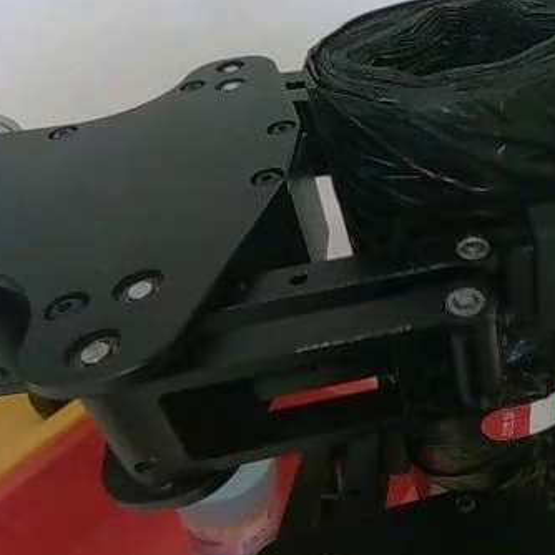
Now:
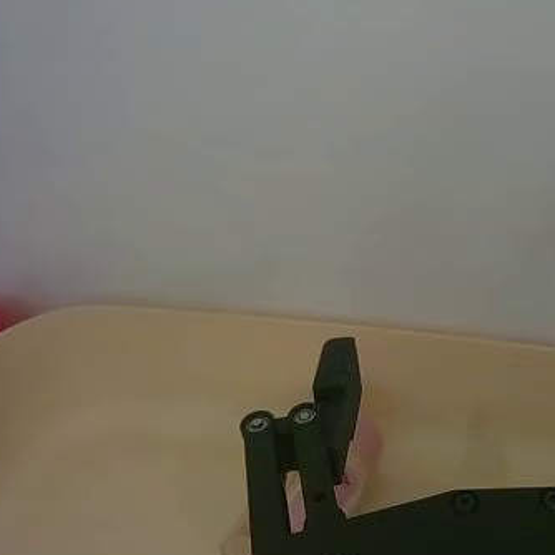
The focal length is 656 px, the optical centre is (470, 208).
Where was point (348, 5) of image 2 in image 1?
out of view
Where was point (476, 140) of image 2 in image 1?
out of view
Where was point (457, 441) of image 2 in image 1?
out of view
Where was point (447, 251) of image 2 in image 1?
out of view
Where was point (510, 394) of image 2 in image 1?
out of view
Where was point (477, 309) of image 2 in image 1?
out of view
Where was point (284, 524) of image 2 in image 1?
on the gripper
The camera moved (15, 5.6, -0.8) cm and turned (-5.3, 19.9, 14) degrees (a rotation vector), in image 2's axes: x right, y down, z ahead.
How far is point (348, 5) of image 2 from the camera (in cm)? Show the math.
Match in image 1: out of view, so can't triangulate
Depth ≈ 26.4 cm
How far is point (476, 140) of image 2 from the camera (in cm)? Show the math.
Match in image 1: out of view, so can't triangulate
Depth ≈ 29.5 cm
